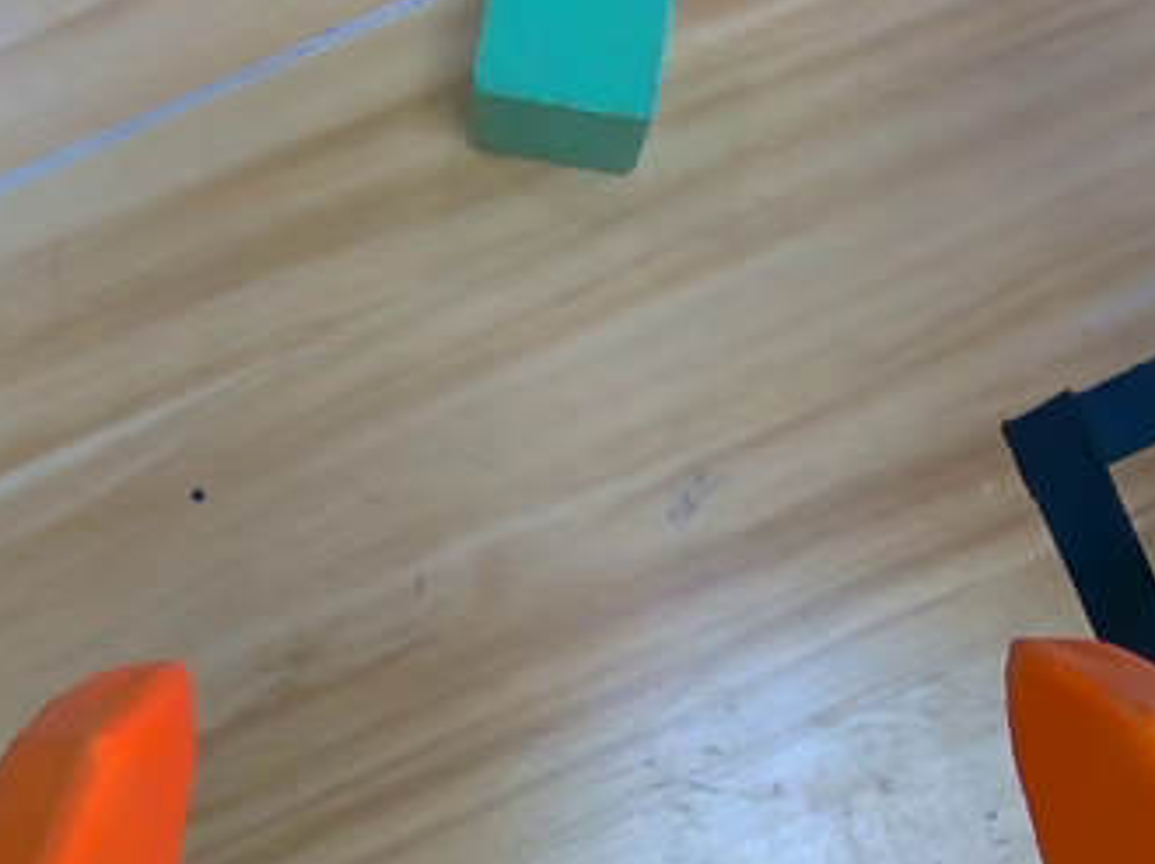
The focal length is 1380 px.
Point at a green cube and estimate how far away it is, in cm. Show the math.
Location: (572, 54)
Edge pixels: (485, 30), (664, 60)
Size in the image = sqrt((664 - 485)^2 + (60 - 30)^2) = 181 px
Real size: about 3.9 cm
Depth = focal length * real size / size in the image = 1380 * 3.9 / 181 = 29.7 cm
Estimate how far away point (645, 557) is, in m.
0.341
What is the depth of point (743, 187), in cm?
33.9
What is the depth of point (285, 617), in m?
0.339
